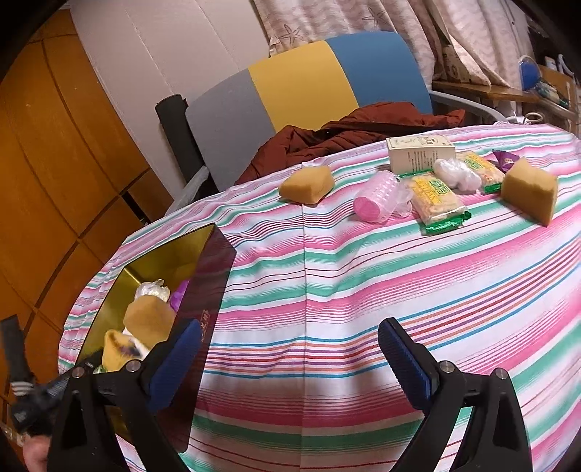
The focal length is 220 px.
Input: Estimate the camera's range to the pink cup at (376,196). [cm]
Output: 21.3
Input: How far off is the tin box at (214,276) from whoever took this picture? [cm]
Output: 24.7
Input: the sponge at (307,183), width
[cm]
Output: 7.8
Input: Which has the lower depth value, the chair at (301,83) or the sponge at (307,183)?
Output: sponge
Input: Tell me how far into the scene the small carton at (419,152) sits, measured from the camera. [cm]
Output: 23.1
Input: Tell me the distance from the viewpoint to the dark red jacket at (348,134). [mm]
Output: 490
